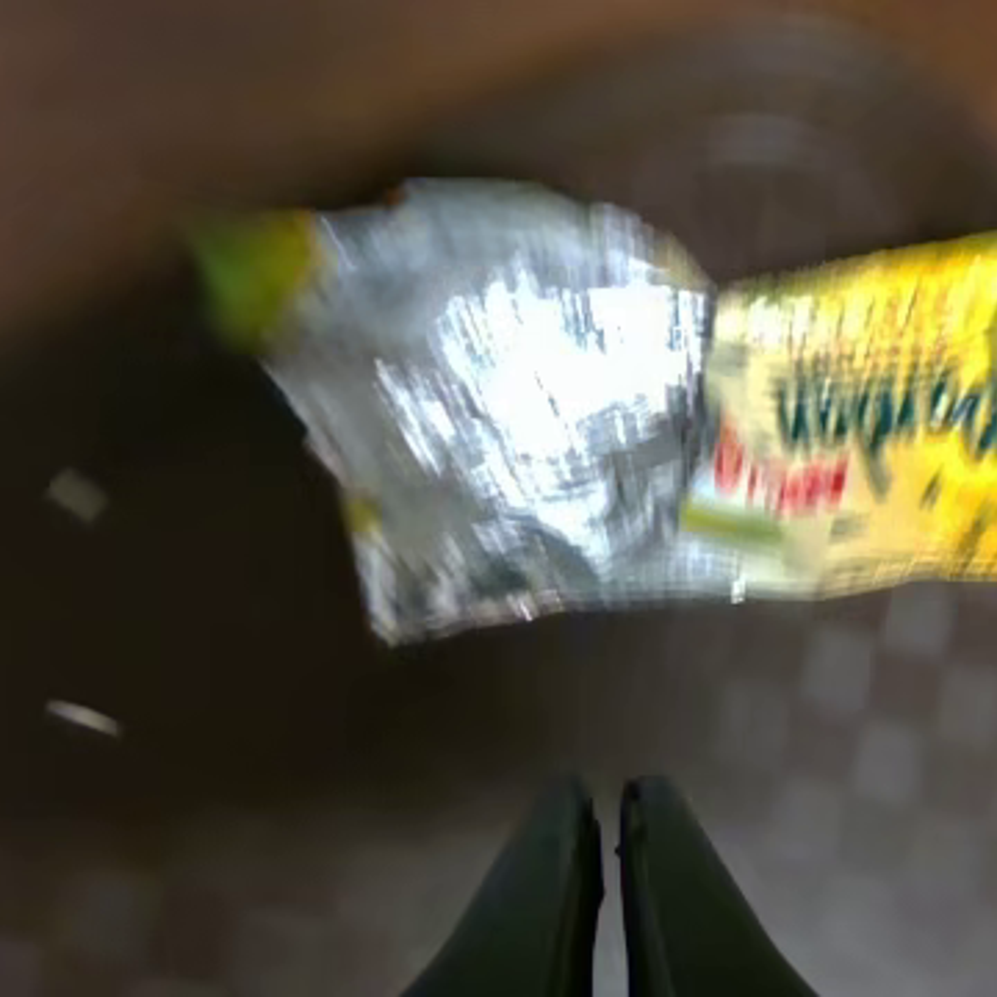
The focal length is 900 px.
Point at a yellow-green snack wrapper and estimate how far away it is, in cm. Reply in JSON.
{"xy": [920, 378], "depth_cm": 15.4}
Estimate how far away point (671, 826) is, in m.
0.077
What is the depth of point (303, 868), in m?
0.135
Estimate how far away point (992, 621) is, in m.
0.156
